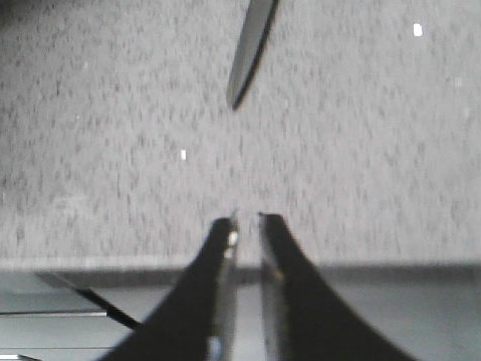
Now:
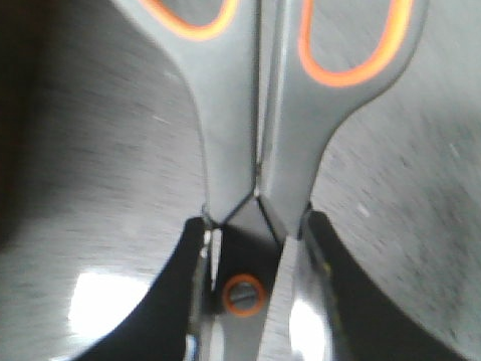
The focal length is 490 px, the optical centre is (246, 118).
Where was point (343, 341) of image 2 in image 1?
on the gripper
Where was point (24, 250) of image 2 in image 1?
out of view
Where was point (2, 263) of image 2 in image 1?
out of view
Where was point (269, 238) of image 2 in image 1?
moved
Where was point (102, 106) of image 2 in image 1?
out of view
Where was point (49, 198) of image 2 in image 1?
out of view
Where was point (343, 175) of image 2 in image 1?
out of view
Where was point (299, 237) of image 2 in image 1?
on the gripper
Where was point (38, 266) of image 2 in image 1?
out of view
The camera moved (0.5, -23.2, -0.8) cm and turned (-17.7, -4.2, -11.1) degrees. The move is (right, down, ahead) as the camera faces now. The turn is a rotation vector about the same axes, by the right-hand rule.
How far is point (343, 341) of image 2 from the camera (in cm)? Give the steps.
Same point in image 1: it moves with the camera, so can't triangulate
Estimated depth: about 6.8 cm
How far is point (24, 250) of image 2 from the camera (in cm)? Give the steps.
Same point in image 1: out of view, so can't triangulate
Estimated depth: about 28.3 cm
